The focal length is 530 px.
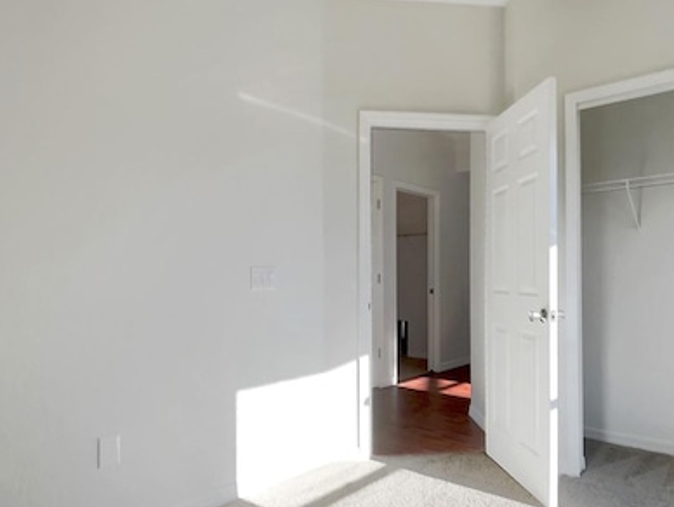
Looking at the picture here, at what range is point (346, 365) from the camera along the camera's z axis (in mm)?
3089

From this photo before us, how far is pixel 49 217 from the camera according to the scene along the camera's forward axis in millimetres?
2084

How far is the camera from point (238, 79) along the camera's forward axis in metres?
2.74

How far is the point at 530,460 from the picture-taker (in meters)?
2.43

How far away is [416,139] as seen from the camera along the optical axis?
5434 mm

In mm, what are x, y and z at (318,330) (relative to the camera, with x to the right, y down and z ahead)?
(-90, 447, 3024)

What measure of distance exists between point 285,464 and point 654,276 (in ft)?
7.99

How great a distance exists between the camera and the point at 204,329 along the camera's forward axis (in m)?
2.52

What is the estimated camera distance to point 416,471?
283 cm

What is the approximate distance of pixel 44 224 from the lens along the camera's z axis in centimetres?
207

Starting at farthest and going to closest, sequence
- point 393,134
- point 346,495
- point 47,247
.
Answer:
point 393,134, point 346,495, point 47,247

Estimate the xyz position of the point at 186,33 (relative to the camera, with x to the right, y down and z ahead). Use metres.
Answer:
(-0.65, -0.97, 2.54)

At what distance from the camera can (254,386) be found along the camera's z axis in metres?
2.71

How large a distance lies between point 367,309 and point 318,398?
0.58m

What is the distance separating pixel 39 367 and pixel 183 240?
75cm

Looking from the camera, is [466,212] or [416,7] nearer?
[416,7]

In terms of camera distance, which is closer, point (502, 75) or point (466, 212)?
point (502, 75)

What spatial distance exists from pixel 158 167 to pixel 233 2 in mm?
951

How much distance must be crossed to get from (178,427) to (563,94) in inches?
101

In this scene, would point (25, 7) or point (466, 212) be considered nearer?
point (25, 7)

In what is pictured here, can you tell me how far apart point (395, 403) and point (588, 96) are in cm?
284

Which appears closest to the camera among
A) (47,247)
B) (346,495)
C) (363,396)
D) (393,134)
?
(47,247)

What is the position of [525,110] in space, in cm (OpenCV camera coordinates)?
(94, -71, 259)
